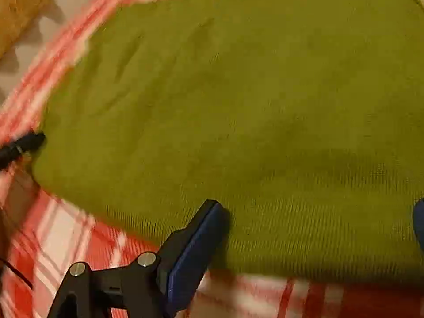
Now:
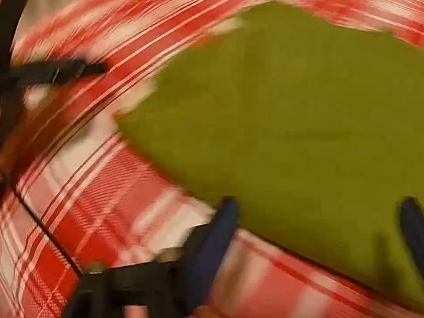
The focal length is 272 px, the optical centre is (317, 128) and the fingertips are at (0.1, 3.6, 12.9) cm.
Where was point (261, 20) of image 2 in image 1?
[112, 29]
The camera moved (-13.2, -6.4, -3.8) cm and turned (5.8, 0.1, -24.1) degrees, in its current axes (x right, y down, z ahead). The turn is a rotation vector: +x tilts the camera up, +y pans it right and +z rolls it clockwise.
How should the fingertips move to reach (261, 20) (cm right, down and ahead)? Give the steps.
Match in image 1: (112, 29)
Lens distortion: too large to triangulate
Depth: about 30.4 cm
Right of the camera: about -6.7 cm
Down from the camera: about -13.0 cm
From the fingertips = (right, down, depth) - fingertips = (-6.7, -13.0, 30.4) - (0.1, 3.6, 12.9) = (-6.8, -16.6, 17.5) cm
Between the fingers? no
